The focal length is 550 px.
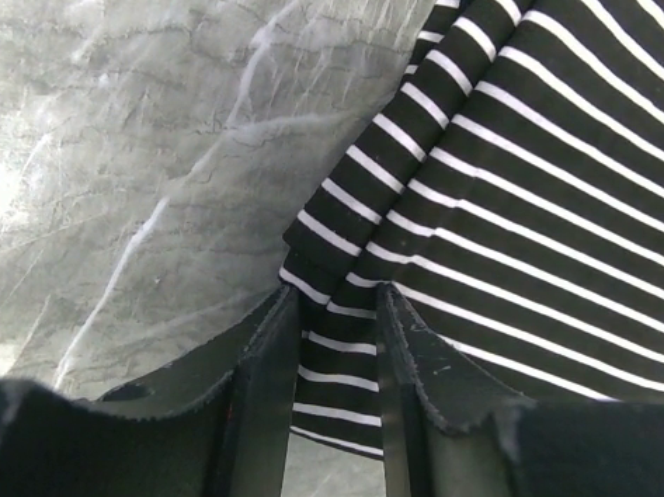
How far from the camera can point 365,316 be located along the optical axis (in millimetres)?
154

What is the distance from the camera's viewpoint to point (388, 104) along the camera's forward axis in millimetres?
139

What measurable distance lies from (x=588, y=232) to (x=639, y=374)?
0.195ft

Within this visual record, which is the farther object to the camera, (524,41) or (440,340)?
(524,41)

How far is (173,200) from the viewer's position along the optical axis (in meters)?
0.133

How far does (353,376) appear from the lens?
6.24 inches

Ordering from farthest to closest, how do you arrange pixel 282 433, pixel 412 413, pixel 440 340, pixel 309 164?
pixel 309 164, pixel 282 433, pixel 440 340, pixel 412 413

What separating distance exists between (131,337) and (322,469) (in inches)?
3.14

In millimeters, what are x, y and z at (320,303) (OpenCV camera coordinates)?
(-3, 15, 150)

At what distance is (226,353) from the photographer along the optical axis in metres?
0.094

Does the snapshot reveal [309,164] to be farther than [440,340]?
Yes

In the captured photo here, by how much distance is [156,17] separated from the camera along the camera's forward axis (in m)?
0.117

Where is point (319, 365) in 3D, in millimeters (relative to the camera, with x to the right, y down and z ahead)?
(-3, 33, 157)

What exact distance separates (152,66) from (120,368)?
0.076 meters

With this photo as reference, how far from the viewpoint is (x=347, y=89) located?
138 millimetres

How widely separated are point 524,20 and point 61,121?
11.3 centimetres

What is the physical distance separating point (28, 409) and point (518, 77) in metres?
0.134

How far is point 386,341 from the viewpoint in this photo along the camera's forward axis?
0.344ft

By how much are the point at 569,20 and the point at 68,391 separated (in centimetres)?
15.9

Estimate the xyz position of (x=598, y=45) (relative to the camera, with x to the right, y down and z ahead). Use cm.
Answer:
(7.2, -5.5, 14.2)

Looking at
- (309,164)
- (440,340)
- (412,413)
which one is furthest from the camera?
(309,164)

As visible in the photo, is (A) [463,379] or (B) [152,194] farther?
(B) [152,194]

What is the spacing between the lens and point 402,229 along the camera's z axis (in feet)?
0.477
